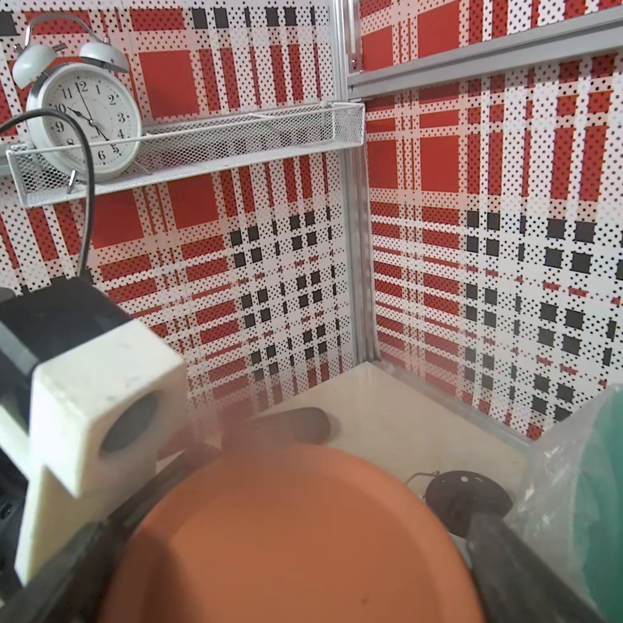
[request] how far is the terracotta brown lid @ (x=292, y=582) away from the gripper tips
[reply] roughly 1.0cm
